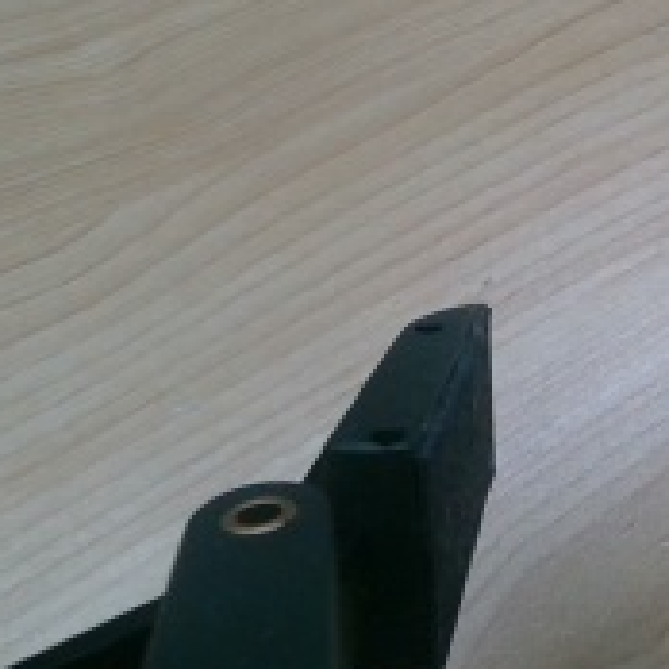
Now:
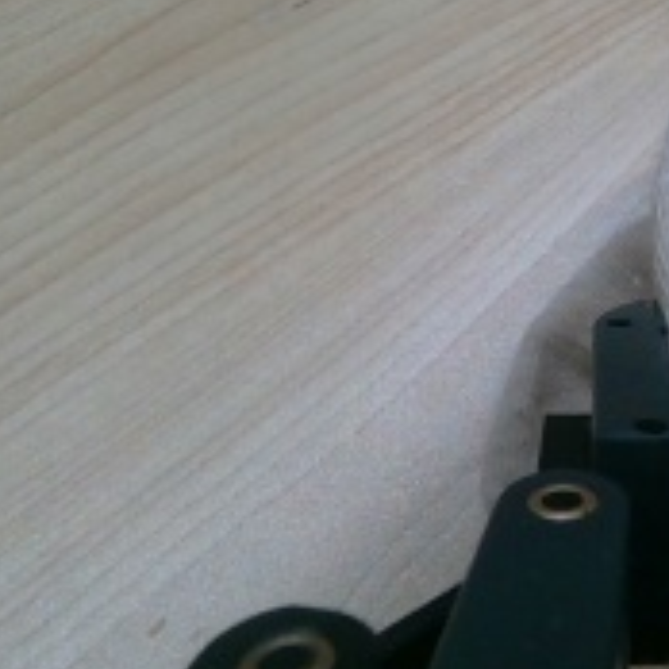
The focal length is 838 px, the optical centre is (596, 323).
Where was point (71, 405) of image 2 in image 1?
[540, 331]
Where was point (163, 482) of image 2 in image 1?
[625, 406]
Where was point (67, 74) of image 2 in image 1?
[505, 60]
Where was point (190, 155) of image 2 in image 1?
[617, 138]
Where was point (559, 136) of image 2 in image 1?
out of view
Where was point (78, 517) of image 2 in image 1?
[557, 424]
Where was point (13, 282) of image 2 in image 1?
[480, 224]
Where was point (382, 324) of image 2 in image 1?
out of view
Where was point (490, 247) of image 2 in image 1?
out of view
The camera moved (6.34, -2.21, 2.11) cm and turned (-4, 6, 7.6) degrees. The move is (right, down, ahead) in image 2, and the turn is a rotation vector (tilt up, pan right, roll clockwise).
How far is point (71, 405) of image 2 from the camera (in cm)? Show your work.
In image 1: (540, 331)
Lens distortion: small
Corrected for the turn = (540, 331) rotated by (4, -6, -7.6) degrees = (449, 286)
Disparity in x = 449 - 71 = 378 px
Pixels from centre = 449 - 596 = -147 px
Depth = (focal length * move right - pixels from centre * move ahead) / disparity = (838 * 6.34 - (-147) * 2.11) / 378 = (5312.92 - (-310.17)) / 378 = 5623.09 / 378 = 14.9 cm
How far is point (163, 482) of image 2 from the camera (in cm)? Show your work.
In image 1: (625, 406)
Lens distortion: small
Corrected for the turn = (625, 406) rotated by (4, -6, -7.6) degrees = (544, 349)
Disparity in x = 544 - 163 = 381 px
Pixels from centre = 544 - 596 = -52 px
Depth = (focal length * move right - pixels from centre * move ahead) / disparity = (838 * 6.34 - (-52) * 2.11) / 381 = (5312.92 - (-109.72)) / 381 = 5422.64 / 381 = 14.2 cm
